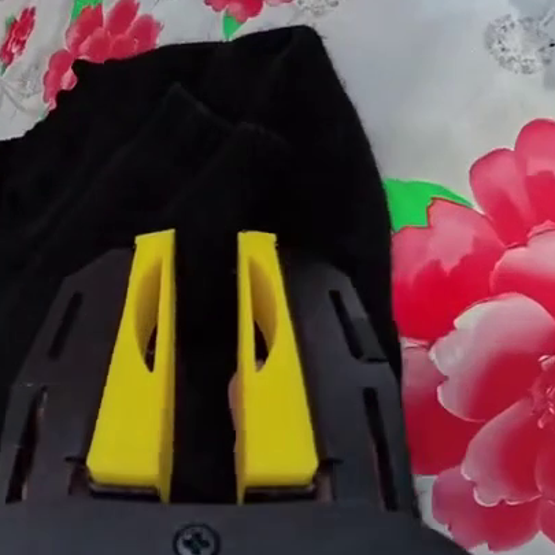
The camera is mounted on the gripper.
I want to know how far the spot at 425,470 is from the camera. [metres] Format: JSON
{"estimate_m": 0.173}

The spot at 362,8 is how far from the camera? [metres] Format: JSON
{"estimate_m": 0.177}

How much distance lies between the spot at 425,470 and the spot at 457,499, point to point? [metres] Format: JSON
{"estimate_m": 0.023}

